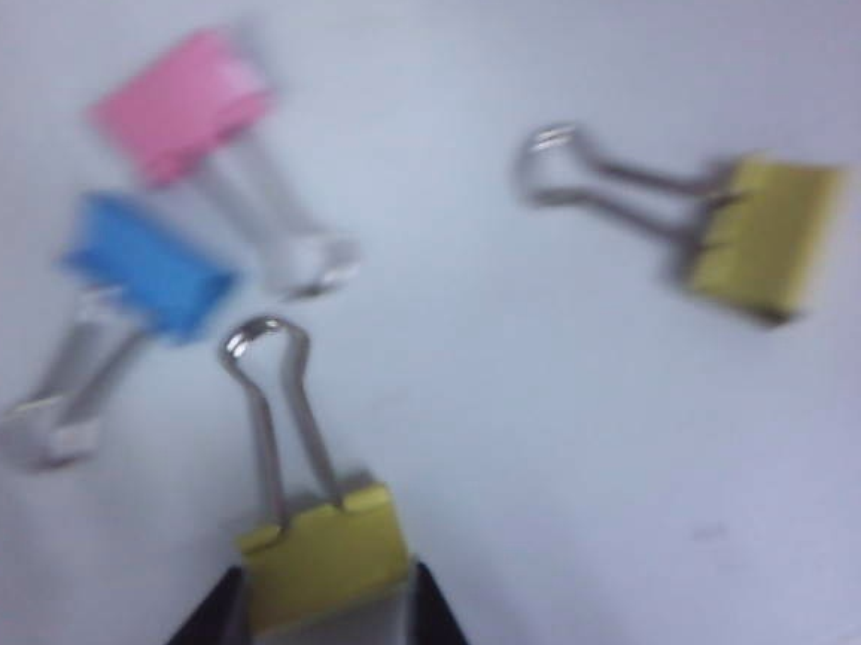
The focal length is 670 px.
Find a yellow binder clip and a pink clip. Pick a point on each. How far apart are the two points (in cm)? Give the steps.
Yellow binder clip: at (329, 559), depth ≈ 10.6 cm
Pink clip: at (200, 94), depth ≈ 11.7 cm
Difference in the image plane ≈ 8.0 cm
Depth difference = 11.7 − 10.6 = 1.1 cm
Straight-line distance = √(difference in the image plane² + depth difference²) = √(8.0² + 1.1²) = 8.1 cm
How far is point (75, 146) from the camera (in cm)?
12.6
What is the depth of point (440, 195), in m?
0.121
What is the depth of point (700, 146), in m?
0.119
